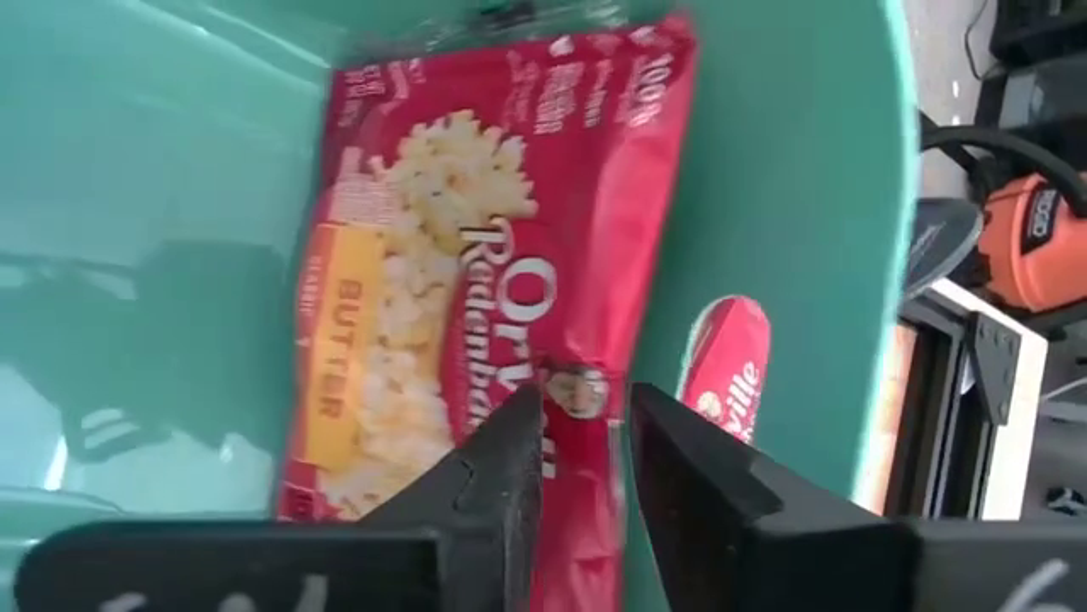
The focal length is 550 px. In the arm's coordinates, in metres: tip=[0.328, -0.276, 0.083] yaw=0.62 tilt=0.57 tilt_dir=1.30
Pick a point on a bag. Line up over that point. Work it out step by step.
Bag: at (484, 255)
Where the gripper would land: (594, 402)
Error right in the image ≈ -0.014 m
Error up in the image ≈ 0.031 m
Image right, in the arm's axes = (cos(yaw), sin(yaw)) = (cos(0.62), sin(0.62)) = (0.814, 0.581)
Image up, in the arm's axes = (-sin(yaw), cos(yaw)) = (-0.581, 0.814)
Move = error right × image right + error up × image up = -0.014 × (0.814, 0.581) + 0.031 × (-0.581, 0.814) = (-0.029, 0.017) m
Goal = tip + move = (0.328, -0.276) + (-0.029, 0.017) = (0.299, -0.259) m
Length of the move = √((-0.029)² + 0.017²) = 0.034 m
Lined up to begin with (within 0.02 m)? 0.034 ≥ 0.02, so no
